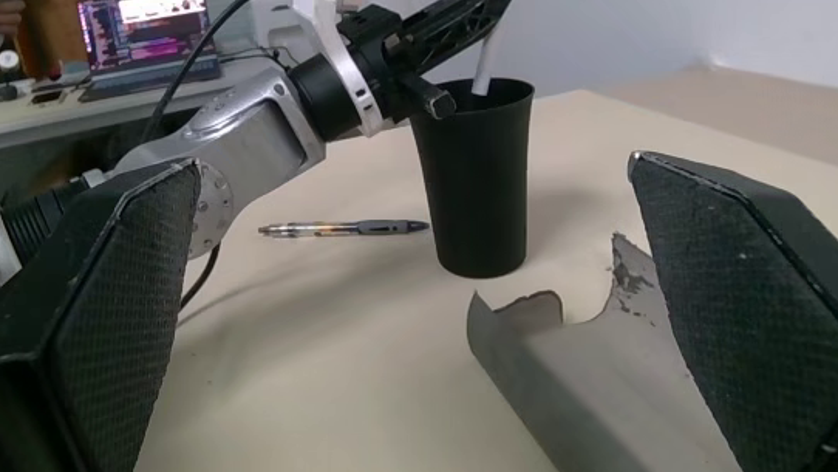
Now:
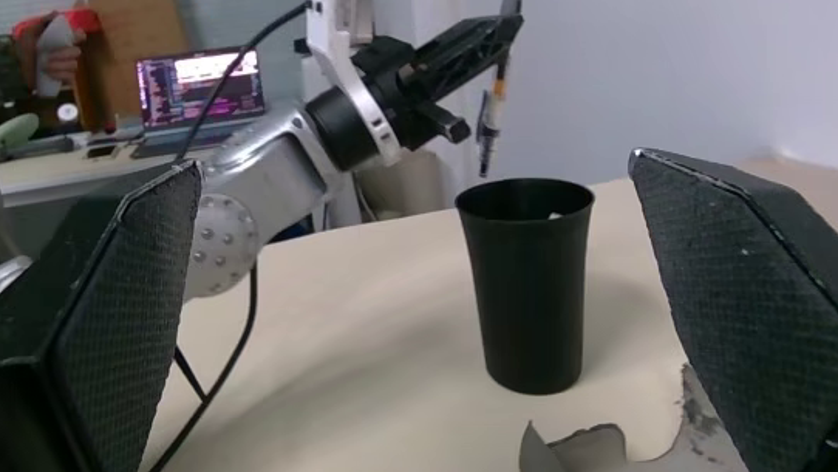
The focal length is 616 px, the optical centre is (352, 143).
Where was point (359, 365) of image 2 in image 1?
[318, 266]
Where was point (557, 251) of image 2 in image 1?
[499, 141]
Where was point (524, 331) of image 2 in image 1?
[472, 220]
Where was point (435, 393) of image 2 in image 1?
[390, 284]
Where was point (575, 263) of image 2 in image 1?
[517, 154]
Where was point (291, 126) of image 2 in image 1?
moved
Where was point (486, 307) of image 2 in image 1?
[435, 200]
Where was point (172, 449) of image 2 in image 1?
hidden
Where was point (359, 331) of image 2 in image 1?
[317, 238]
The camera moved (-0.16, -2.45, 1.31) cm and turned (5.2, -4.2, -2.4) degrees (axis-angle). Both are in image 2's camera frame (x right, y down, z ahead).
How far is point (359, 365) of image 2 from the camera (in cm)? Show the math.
In image 1: (318, 266)
Lens distortion: small
With the camera's turn undone = (318, 266) rotated by (-5.2, 4.2, 2.4) degrees = (357, 324)
Disparity in y = 324 − 365 = -41 px
Pixels from centre = 324 − 143 = 181 px
Depth = (focal length × move down − pixels from centre × move ahead) / disparity = (616 × (-2.45) − 181 × 1.31) / (-41) = (-1509.2 − 237.11) / (-41) = -1746.31 / (-41) = 42.6 cm
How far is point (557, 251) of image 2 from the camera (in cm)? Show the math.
In image 1: (499, 141)
Lens distortion: small
With the camera's turn undone = (499, 141) rotated by (-5.2, 4.2, 2.4) degrees = (547, 205)
Disparity in y = 205 − 251 = -46 px
Pixels from centre = 205 − 143 = 62 px
Depth = (focal length × move down − pixels from centre × move ahead) / disparity = (616 × (-2.45) − 62 × 1.31) / (-46) = (-1509.2 − 81.22) / (-46) = -1590.42 / (-46) = 34.6 cm
